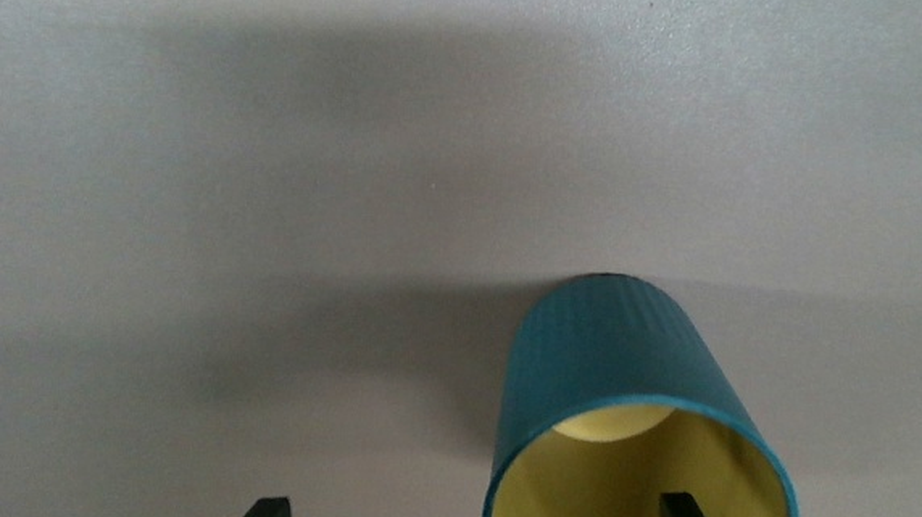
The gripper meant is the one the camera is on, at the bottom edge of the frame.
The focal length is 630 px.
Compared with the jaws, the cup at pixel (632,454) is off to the right.
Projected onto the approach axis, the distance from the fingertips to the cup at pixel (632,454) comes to 7.6 cm.
